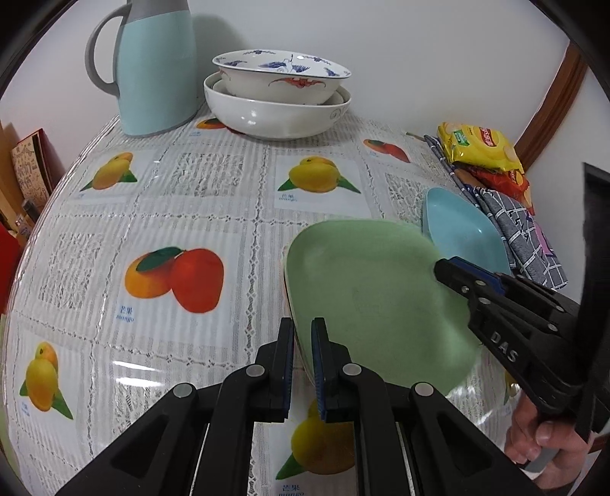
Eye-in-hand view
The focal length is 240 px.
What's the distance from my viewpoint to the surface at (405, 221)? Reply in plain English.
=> That's 0.237m.
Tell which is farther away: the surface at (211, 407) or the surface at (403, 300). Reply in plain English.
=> The surface at (403, 300) is deeper.
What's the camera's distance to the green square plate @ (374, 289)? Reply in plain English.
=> The green square plate @ (374, 289) sits about 0.173m away.
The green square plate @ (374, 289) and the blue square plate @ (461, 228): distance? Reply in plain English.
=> roughly 0.188m
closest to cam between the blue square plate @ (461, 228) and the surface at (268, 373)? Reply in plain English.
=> The surface at (268, 373), I think.
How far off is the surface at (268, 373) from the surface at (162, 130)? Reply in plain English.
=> approx 0.335m
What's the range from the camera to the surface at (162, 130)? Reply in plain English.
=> Somewhere near 0.244m.
